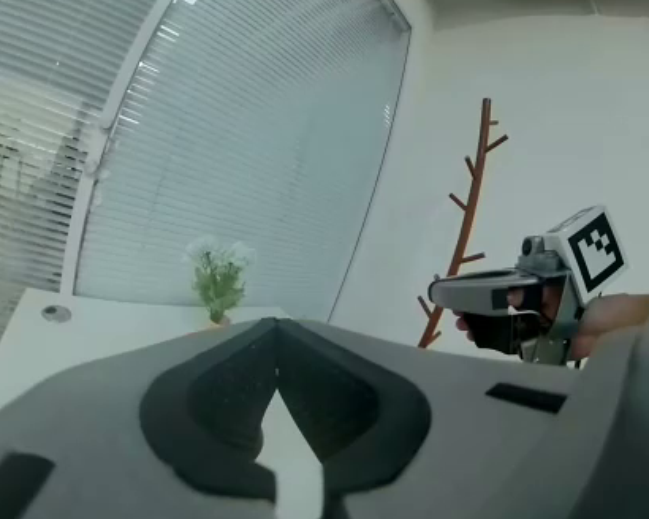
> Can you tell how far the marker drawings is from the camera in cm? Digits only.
No marker drawings visible
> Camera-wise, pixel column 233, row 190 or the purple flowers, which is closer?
Purple flowers not visible
